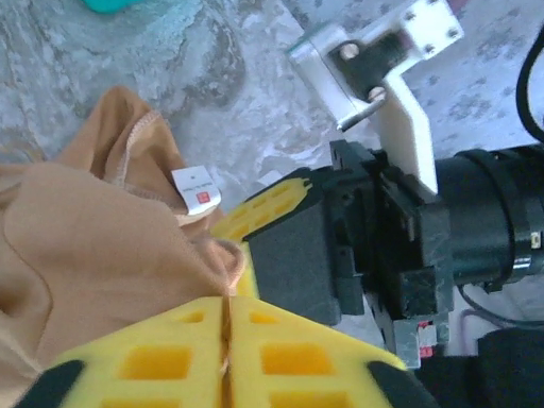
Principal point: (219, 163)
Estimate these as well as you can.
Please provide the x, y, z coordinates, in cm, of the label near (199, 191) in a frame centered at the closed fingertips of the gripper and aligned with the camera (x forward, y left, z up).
(18.6, 1.5, 1.6)
